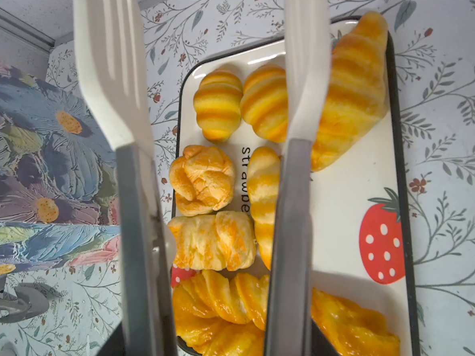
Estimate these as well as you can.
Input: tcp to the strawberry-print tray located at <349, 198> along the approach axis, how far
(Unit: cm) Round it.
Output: 17 centimetres along the approach axis.
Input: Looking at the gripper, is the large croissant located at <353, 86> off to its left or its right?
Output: The large croissant located at <353, 86>? right.
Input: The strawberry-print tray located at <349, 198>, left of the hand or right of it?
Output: That's right.
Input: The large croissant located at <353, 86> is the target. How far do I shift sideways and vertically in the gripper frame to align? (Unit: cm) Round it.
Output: The in-plane displacement from the gripper axis to the large croissant located at <353, 86> amounts to 12 centimetres to the right and 4 centimetres up.
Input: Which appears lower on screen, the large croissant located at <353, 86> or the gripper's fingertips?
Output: The gripper's fingertips are lower in the image.
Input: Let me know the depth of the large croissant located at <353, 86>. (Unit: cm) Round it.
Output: 24 centimetres from the camera.
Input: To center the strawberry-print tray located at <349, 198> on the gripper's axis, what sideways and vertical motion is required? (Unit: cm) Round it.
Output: Shift 14 centimetres to the right and 7 centimetres down.
